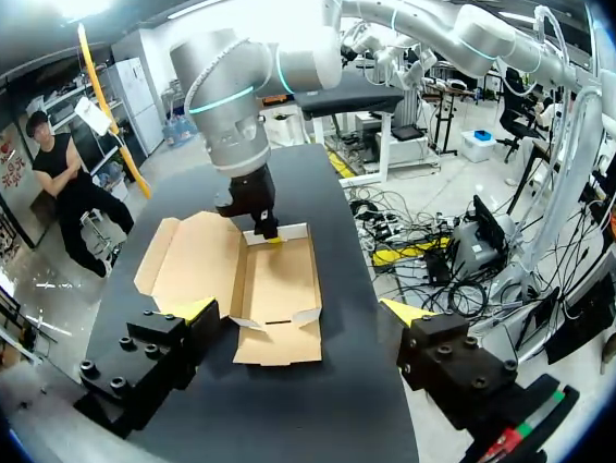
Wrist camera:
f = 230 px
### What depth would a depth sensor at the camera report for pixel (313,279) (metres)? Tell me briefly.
0.42 metres.

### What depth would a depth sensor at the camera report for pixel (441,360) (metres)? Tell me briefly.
0.06 metres.

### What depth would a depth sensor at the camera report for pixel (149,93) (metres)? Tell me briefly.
3.08 metres.

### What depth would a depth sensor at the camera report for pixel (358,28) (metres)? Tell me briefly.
1.17 metres.

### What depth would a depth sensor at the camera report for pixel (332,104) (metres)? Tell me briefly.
1.23 metres.

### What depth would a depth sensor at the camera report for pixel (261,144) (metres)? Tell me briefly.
0.32 metres.

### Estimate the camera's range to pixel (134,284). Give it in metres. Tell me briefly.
0.45 metres or so.

